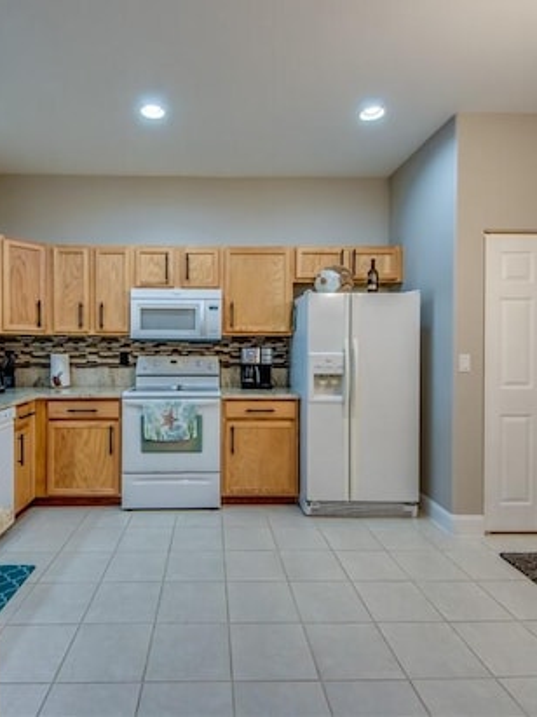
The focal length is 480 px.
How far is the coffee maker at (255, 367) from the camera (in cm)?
425.8
